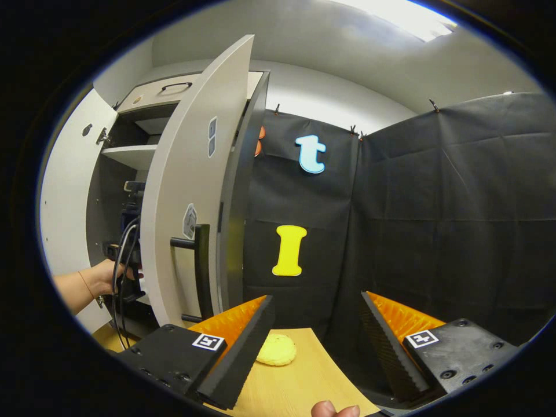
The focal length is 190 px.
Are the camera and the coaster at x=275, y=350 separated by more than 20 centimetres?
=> Yes
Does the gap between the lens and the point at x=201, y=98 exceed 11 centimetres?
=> Yes
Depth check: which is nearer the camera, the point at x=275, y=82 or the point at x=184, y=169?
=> point at x=184, y=169
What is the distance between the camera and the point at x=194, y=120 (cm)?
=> 16.9
